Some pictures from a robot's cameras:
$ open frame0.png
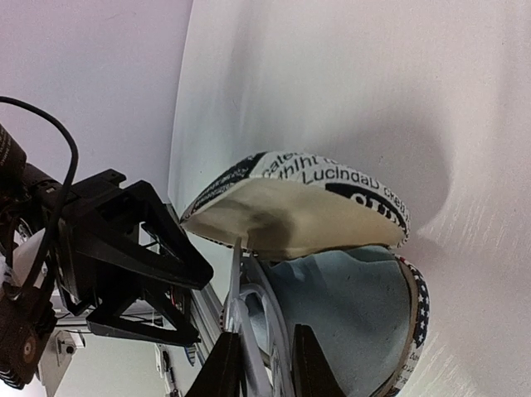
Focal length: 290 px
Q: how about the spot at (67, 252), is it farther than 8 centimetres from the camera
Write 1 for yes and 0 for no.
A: 1
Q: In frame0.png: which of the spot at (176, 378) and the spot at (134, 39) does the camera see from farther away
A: The spot at (176, 378).
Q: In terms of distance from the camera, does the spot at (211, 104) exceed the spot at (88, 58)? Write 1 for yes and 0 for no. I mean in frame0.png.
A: 0
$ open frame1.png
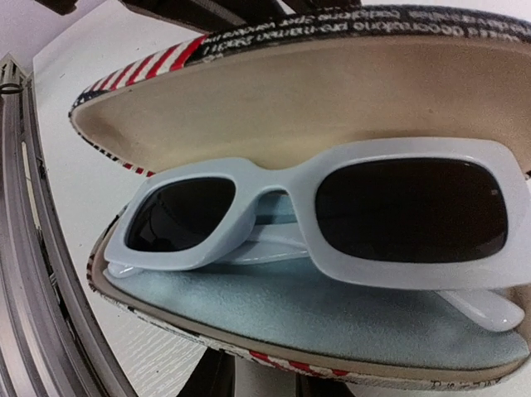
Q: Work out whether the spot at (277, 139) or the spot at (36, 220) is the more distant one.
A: The spot at (36, 220).
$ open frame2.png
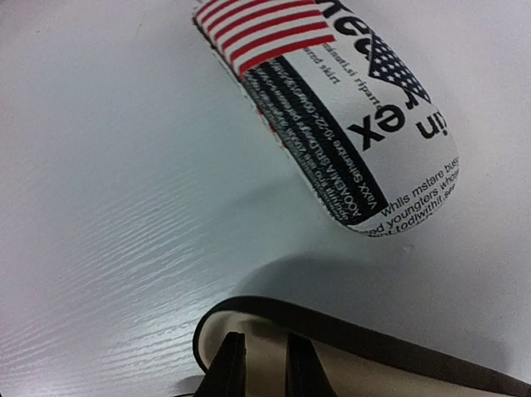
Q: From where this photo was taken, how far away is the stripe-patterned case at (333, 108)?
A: Around 9.3 centimetres.
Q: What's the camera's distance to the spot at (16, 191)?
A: Around 13.8 centimetres.
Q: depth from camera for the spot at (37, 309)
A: Around 12.2 centimetres.
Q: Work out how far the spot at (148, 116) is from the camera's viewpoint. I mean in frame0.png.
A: Around 53.6 centimetres.
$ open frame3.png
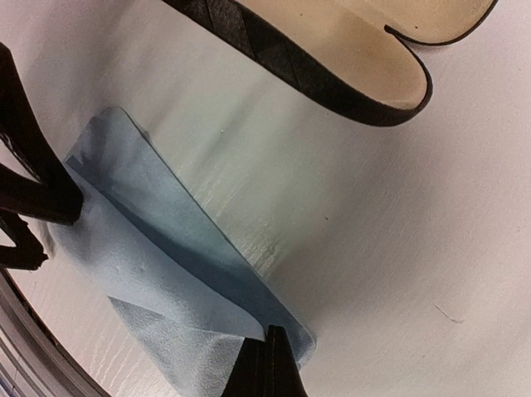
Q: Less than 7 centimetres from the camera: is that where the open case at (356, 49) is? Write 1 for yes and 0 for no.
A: 0
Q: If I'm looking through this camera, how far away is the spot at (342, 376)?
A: Around 9.7 centimetres.
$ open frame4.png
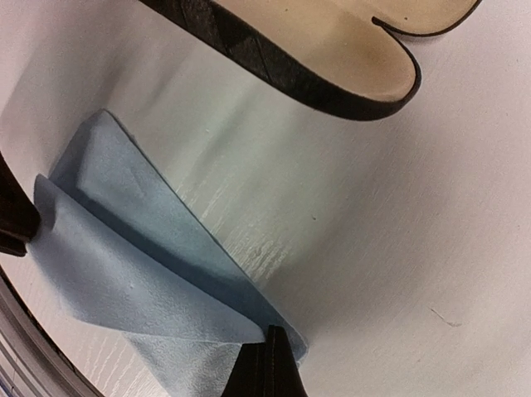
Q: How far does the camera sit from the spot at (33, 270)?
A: Around 12.4 centimetres.
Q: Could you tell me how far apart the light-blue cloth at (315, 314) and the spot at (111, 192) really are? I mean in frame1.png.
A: Around 13.0 centimetres.
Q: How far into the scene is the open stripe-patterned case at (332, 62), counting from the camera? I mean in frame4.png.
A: Around 9.3 centimetres.
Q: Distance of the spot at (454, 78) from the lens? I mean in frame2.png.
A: Around 13.3 centimetres.
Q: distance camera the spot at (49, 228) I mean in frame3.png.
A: Around 11.8 centimetres.
